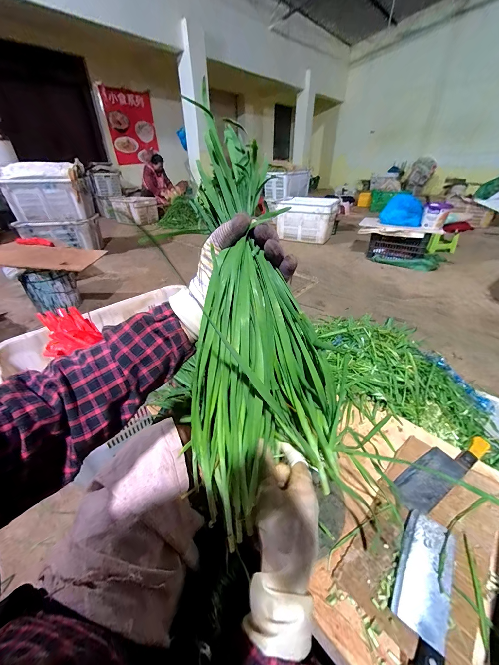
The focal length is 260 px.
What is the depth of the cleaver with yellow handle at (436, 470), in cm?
55.3
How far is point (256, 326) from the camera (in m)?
0.254
